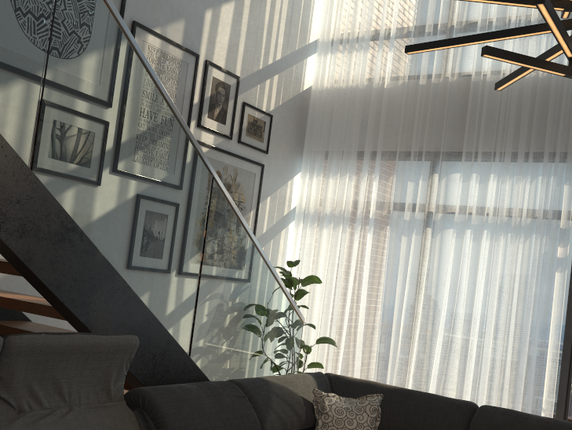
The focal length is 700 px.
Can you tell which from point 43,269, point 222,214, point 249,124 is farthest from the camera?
point 249,124

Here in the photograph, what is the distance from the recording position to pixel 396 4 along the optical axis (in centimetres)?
588

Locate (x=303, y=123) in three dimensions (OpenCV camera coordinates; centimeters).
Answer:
(16, -82, 634)

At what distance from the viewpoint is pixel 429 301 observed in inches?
212

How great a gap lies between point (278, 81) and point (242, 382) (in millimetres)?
3221

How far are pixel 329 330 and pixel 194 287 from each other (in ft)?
8.76

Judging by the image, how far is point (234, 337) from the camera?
3723mm

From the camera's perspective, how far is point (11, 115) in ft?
8.35

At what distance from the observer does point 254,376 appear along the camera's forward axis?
12.8ft

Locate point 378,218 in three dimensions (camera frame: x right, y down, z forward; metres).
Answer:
(0.76, 0.03, 5.72)

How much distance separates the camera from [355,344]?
5.78 meters

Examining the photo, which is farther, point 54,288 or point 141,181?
point 141,181

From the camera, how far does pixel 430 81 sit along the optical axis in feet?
19.0

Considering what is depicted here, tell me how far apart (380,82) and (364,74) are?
6.6 inches

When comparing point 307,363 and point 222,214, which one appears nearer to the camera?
point 222,214

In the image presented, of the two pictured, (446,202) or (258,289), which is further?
(446,202)

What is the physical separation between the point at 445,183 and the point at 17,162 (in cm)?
377

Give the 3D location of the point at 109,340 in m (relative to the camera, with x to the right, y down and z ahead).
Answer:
(-0.69, 0.49, 2.72)

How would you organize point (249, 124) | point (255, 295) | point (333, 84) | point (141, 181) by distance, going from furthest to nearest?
point (333, 84) → point (249, 124) → point (255, 295) → point (141, 181)

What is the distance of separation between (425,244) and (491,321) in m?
0.83

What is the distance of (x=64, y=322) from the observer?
422 centimetres

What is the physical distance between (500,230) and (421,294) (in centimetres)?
82

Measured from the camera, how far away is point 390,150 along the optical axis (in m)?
5.76
